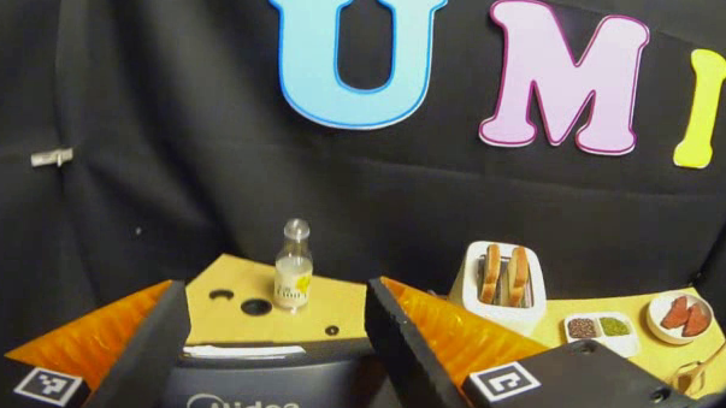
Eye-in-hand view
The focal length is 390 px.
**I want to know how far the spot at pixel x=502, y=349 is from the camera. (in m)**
0.101 meters

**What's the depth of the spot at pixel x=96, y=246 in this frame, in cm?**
77.5 centimeters

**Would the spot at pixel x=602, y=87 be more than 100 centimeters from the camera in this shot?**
no

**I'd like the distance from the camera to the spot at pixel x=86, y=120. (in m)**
0.681 meters

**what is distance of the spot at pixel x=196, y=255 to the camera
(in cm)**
81.4 centimeters

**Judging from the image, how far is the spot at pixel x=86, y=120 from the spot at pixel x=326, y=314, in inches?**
27.5 inches

